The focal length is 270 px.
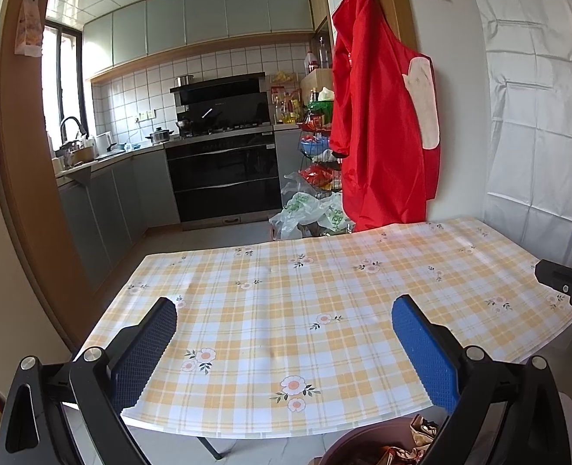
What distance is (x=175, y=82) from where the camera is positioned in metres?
2.205

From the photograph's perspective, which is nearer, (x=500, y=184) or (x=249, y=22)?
(x=500, y=184)

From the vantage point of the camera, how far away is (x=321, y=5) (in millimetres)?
1509

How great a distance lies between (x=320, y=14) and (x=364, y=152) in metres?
1.713

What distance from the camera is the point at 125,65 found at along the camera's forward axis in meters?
1.826

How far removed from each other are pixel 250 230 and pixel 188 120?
1.113 metres

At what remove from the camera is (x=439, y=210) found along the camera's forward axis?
83.7 cm

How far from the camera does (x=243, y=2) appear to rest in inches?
66.48

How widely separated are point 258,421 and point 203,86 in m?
2.555

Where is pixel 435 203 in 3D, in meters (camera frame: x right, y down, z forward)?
(0.521, -0.097, 0.824)

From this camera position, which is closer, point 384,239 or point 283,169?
point 384,239

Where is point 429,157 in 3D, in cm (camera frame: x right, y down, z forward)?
(43.9, -22.5, 71.3)

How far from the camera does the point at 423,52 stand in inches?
23.99

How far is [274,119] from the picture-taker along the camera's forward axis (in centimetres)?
234.3

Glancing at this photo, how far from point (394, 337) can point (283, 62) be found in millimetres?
2595

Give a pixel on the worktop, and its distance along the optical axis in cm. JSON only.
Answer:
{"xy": [327, 293], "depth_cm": 58.5}

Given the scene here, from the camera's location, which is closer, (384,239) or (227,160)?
(384,239)

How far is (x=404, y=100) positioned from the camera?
25.99 inches
